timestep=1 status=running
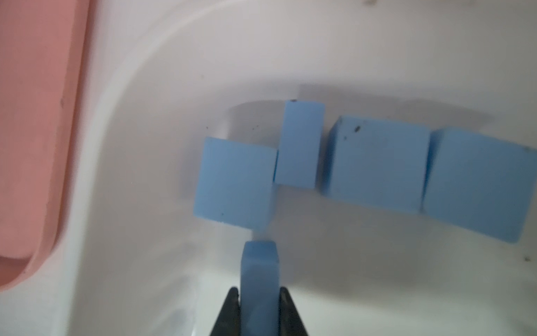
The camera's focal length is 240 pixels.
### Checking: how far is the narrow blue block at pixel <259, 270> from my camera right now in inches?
approximately 3.4 in

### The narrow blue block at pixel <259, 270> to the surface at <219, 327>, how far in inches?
approximately 0.8 in

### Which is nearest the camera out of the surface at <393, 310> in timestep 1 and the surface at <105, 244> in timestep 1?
the surface at <105, 244> in timestep 1

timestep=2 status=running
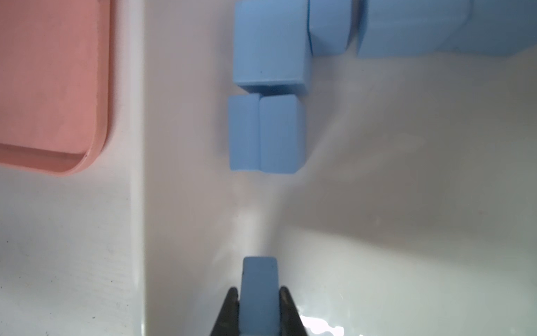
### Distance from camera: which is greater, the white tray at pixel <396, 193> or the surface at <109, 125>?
the surface at <109, 125>

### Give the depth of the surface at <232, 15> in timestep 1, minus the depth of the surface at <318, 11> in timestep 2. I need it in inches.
-1.0 in

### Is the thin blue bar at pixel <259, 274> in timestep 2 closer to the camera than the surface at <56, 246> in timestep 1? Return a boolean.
true

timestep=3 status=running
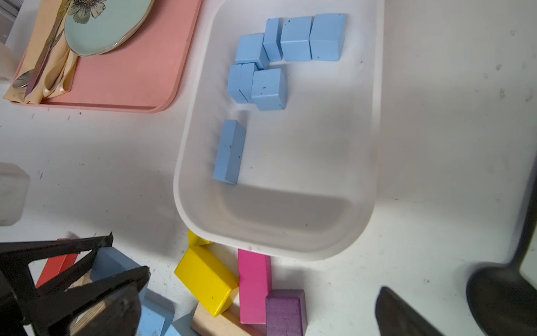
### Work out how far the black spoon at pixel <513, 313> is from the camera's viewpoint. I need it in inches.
approximately 6.6 in

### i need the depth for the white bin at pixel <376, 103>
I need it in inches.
approximately 6.9 in

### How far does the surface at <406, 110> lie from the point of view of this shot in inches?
approximately 9.1 in

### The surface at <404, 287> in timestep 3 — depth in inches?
approximately 7.9 in

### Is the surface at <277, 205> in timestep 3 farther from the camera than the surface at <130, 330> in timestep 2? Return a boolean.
true

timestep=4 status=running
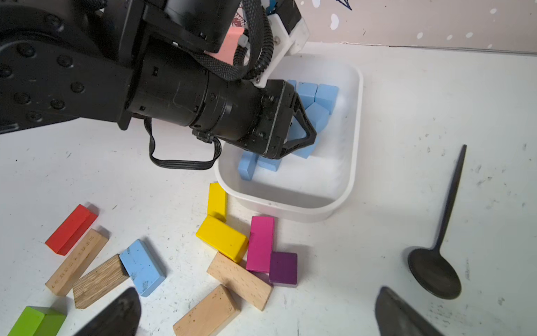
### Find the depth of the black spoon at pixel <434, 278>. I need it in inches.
approximately 9.7 in

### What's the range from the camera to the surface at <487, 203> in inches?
approximately 11.7 in

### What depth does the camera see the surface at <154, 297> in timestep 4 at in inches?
approximately 10.9 in

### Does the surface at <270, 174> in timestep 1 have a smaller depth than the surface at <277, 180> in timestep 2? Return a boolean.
true

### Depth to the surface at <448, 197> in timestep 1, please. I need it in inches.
approximately 3.2 in

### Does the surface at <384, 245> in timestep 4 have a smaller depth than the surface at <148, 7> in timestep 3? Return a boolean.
true

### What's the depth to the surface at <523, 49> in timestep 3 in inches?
approximately 8.6 in

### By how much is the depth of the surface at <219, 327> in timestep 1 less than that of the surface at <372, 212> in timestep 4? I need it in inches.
9.1 in

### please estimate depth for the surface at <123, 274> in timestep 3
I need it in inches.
approximately 7.0 in

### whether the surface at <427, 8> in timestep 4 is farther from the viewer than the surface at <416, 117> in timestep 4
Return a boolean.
true

